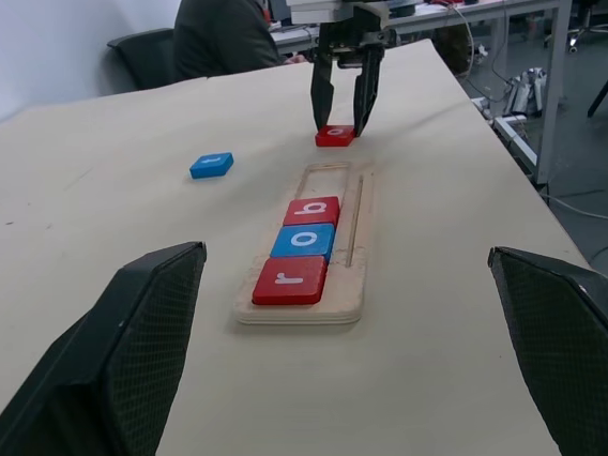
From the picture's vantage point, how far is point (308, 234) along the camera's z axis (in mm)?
248

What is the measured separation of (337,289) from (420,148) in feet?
0.642

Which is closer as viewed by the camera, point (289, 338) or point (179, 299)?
point (179, 299)

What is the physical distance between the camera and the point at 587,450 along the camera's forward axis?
0.216 ft

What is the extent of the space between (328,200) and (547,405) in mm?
212

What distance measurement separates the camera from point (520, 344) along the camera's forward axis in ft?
0.288

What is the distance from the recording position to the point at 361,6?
334 millimetres

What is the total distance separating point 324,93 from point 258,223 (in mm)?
165

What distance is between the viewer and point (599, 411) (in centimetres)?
6.3

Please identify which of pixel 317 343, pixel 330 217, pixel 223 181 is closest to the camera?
pixel 317 343

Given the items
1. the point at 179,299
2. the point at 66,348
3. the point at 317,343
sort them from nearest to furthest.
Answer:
the point at 66,348 < the point at 179,299 < the point at 317,343

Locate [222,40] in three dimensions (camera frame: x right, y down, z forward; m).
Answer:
(-0.183, -0.422, 0.944)

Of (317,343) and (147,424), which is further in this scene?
(317,343)

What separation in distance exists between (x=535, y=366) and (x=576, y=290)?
21 mm

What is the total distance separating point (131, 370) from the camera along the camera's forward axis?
6.5 centimetres

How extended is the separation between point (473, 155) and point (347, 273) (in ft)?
0.571

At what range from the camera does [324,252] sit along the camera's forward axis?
0.229 m

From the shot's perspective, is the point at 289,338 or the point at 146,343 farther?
the point at 289,338

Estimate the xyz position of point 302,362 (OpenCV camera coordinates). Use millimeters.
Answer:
(-1, 59, 184)

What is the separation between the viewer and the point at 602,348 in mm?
63

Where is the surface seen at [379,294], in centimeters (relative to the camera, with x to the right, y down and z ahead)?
(3.8, 3.4, 21.3)

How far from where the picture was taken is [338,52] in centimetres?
38.0
